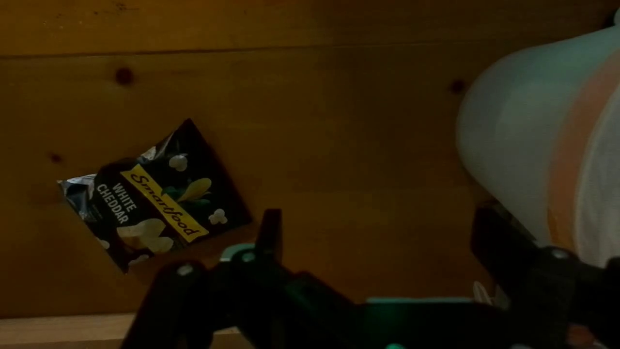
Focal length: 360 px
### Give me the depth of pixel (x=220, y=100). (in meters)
0.369 m

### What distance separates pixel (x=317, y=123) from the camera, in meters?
0.378 m

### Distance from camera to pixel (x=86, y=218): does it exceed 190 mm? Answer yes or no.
yes

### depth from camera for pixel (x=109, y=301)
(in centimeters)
44.1 cm

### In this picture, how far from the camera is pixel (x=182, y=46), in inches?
13.9 in

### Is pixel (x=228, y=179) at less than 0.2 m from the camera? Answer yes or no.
no

